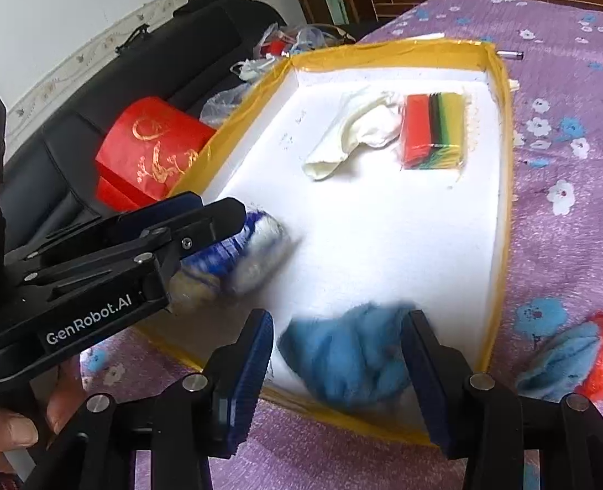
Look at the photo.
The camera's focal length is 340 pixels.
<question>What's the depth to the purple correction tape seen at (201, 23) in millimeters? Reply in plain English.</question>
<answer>No purple correction tape in view, so I can't say.</answer>
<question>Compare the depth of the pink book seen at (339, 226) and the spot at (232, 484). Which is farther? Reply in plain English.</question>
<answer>I can't see the pink book here.</answer>
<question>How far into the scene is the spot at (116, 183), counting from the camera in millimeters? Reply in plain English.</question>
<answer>Maybe 682 mm.</answer>
